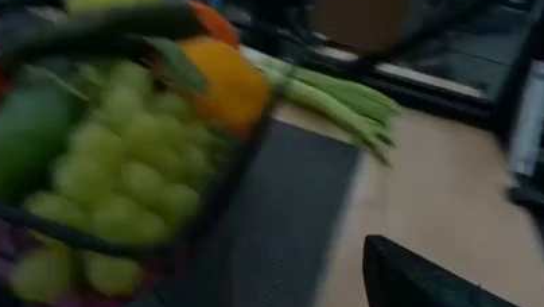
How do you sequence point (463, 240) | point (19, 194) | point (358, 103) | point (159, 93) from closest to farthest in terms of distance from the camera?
point (19, 194) → point (159, 93) → point (463, 240) → point (358, 103)

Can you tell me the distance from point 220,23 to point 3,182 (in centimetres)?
21.2

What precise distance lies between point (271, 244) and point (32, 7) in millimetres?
595

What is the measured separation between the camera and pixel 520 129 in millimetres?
564

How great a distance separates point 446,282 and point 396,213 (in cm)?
35.0

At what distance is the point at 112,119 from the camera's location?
193 mm

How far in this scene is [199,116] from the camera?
23.4 cm

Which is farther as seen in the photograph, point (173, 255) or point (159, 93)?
point (159, 93)

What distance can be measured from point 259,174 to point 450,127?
34.4cm

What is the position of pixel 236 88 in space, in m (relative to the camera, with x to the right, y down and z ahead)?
(-0.024, -0.042, 0.289)

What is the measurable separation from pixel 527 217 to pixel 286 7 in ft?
1.344

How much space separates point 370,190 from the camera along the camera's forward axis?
43.9 centimetres

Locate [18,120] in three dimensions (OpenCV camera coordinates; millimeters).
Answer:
(-109, -14, 185)

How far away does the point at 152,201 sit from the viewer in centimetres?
17.1

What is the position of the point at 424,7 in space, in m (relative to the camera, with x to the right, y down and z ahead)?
(0.774, -0.738, 2.269)

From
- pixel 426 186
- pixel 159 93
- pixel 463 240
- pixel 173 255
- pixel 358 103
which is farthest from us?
pixel 358 103

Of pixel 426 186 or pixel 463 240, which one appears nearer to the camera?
pixel 463 240

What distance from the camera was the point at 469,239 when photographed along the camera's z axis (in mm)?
405

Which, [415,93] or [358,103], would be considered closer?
[358,103]

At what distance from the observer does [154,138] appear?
191mm

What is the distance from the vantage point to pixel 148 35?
27.7cm

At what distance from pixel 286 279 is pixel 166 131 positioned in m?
0.161

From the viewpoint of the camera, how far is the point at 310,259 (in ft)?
1.095
